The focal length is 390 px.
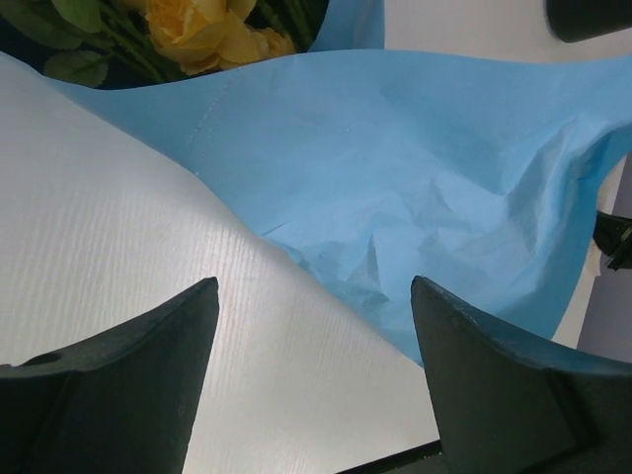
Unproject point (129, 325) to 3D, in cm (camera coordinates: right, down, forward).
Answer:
(-4.9, 2.2, 9.3)

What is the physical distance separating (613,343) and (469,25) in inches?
27.93

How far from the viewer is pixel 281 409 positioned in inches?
12.91

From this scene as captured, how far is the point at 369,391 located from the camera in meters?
0.392

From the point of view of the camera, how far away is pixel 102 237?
22.4 centimetres

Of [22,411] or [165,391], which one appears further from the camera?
[165,391]

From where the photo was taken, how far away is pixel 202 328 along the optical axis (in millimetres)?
124

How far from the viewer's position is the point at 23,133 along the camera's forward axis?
19.4cm

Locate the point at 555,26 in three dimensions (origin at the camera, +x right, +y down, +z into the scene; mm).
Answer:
(291, -265, 470)

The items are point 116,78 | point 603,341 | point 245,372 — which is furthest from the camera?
point 603,341

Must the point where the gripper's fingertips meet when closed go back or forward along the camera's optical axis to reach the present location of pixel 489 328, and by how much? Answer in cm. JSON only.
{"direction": "back", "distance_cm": 5.9}

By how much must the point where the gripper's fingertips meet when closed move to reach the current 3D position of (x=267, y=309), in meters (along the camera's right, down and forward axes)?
(-0.043, 0.040, 0.150)

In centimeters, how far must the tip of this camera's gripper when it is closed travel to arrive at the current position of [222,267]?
14.2

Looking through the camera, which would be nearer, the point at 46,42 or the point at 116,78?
the point at 46,42

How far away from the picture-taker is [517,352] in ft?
0.246

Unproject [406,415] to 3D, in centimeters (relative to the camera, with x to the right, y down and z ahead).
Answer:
(9.7, 21.0, 43.9)

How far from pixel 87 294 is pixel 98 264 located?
20 millimetres

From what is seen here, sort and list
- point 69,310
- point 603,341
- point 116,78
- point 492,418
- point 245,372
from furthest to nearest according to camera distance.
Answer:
point 603,341 > point 245,372 > point 69,310 > point 116,78 > point 492,418

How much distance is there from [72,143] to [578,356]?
0.245 meters

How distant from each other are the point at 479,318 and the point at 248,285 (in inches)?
8.37

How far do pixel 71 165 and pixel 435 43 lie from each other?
0.325 meters

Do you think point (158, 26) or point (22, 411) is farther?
point (158, 26)

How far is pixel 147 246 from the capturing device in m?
0.240

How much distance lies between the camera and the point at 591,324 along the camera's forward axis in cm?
77.5

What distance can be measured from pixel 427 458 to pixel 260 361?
0.315 m

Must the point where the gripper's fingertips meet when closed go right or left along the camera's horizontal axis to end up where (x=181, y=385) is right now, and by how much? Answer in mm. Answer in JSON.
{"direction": "left", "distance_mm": 38}

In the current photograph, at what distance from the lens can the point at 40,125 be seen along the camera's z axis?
0.649ft
